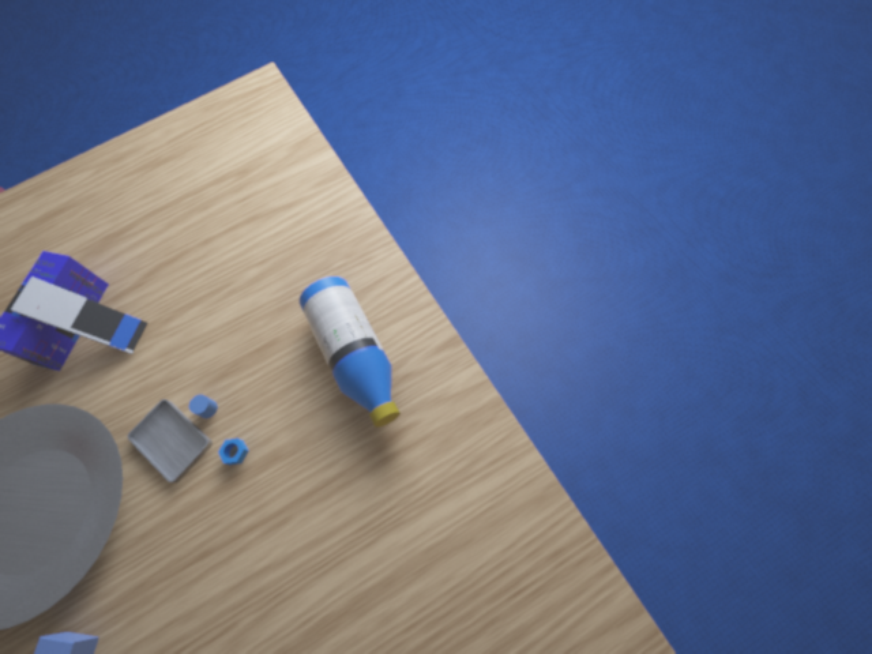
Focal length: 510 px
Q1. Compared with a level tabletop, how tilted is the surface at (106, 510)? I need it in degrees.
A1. 24

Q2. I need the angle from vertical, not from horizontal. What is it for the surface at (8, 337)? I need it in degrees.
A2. 89

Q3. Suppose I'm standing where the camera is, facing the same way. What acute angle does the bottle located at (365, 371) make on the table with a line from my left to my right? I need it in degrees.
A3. 62

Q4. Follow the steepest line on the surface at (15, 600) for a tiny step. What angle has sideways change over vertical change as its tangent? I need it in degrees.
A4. 66

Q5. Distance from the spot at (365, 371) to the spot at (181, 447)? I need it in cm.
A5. 23.8

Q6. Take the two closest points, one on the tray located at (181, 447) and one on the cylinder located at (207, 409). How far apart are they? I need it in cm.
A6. 1.1

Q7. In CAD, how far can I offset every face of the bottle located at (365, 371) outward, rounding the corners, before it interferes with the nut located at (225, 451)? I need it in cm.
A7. 12.4

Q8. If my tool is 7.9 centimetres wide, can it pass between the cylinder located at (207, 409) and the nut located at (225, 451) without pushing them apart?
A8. No

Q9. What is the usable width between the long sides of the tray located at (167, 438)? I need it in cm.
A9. 5.5

